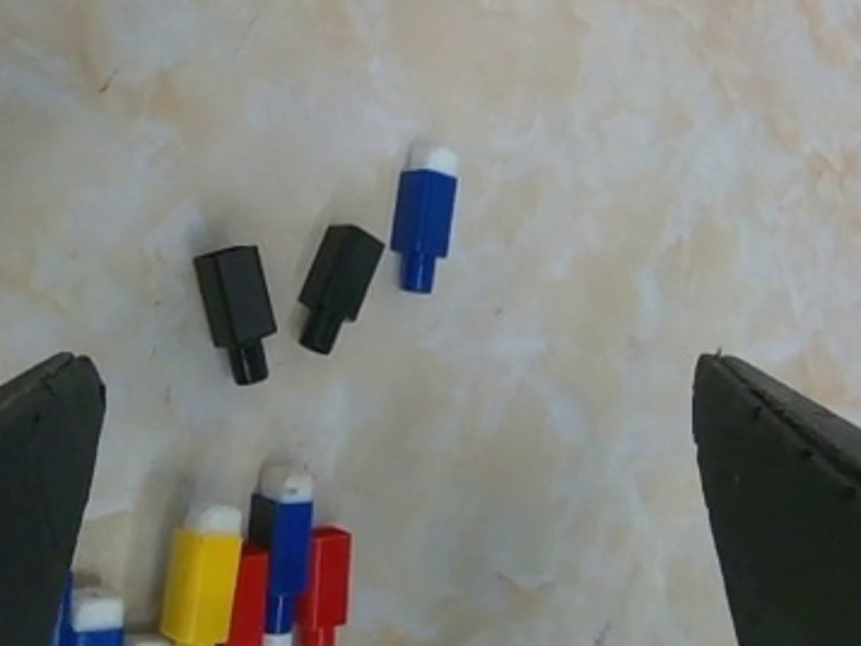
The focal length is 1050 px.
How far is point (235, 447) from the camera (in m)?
0.262
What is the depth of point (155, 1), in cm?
25.1
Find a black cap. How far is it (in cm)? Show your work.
Position in the image: (348, 254)
Opposite edges: (311, 347), (359, 229)
Apparent size = √((359 - 311)² + (347 - 229)²) = 127 px
Physical size ≈ 3.3 cm
Distance = focal length × physical size / apparent size = 1050 × 3.3 / 127 = 27.3 cm
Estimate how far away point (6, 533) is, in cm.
11.3
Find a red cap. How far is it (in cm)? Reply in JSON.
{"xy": [319, 615], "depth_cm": 26.2}
